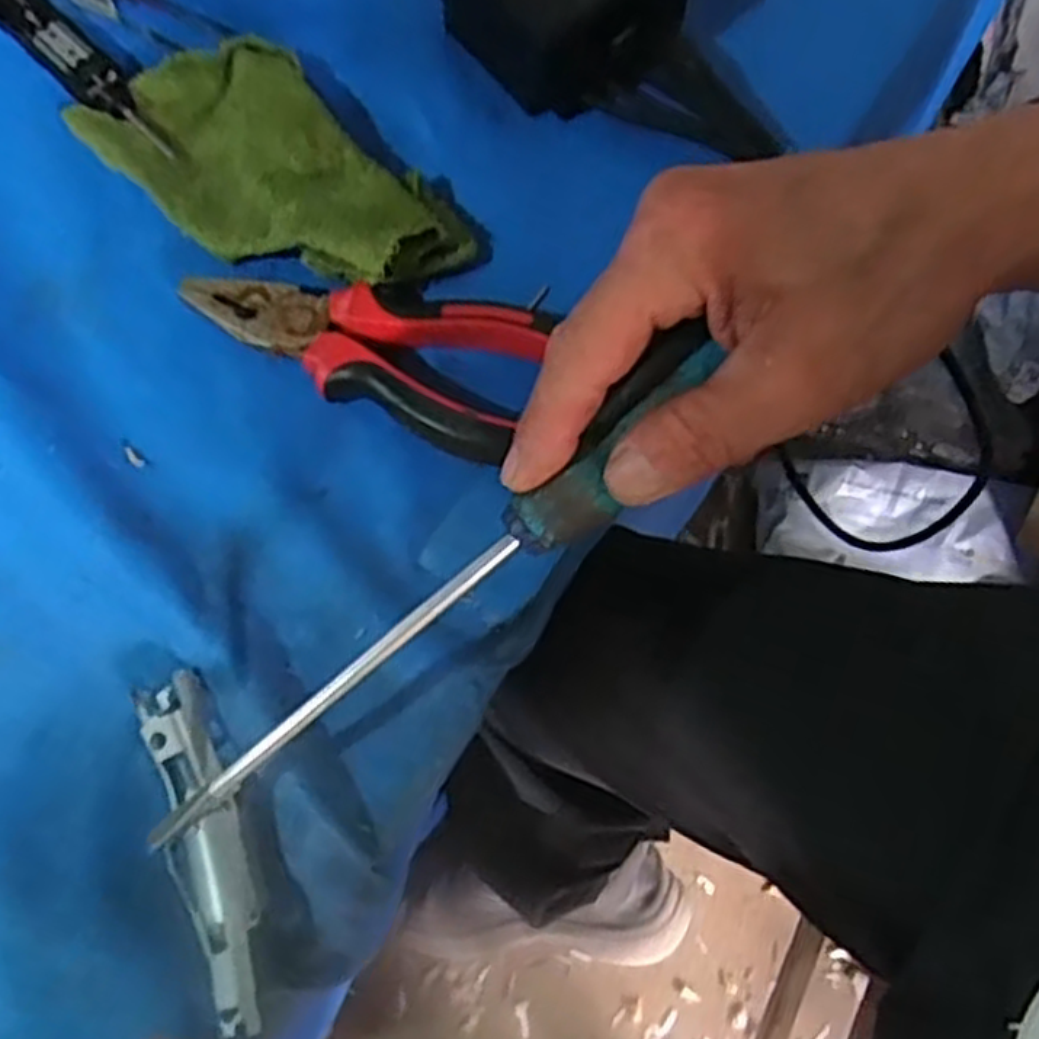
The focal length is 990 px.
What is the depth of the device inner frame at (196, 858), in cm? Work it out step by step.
Opposite edges: (168, 679), (249, 1038)
Real size ≈ 11.4 cm
Apparent size = sqrt((249 - 168)^2 + (1038 - 679)^2) = 368 px
Depth = focal length * real size / apparent size = 990 * 11.4 / 368 = 30.7 cm
